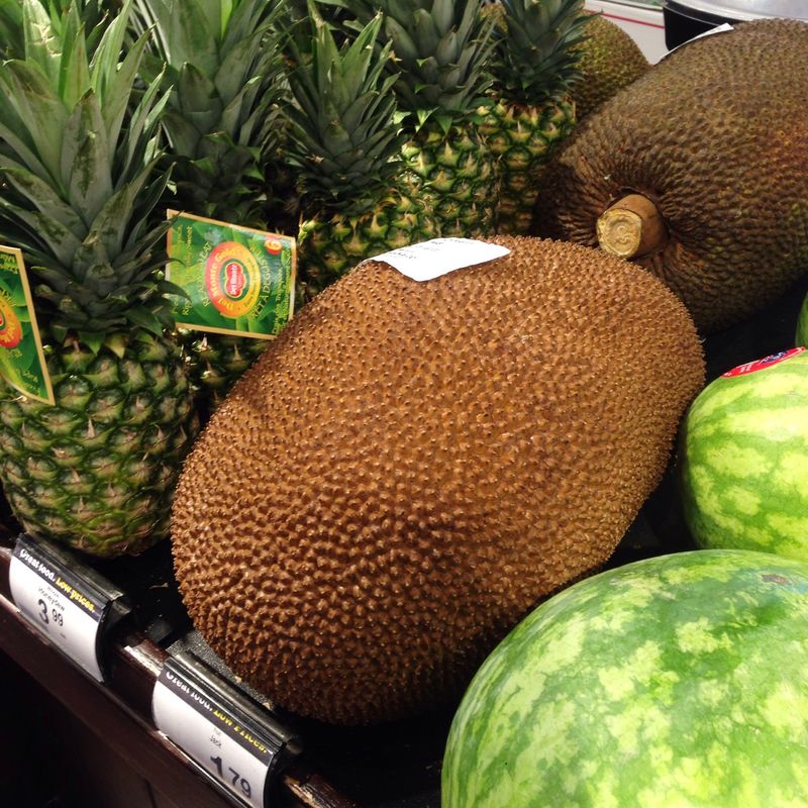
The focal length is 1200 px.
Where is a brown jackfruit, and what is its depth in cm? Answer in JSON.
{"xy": [427, 471], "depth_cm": 76.4}
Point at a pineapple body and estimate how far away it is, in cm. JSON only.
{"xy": [358, 238], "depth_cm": 100.2}
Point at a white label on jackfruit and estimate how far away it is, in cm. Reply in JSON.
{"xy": [440, 257], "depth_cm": 90.0}
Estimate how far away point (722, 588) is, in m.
0.686
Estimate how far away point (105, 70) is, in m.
0.805
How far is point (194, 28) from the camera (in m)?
0.854
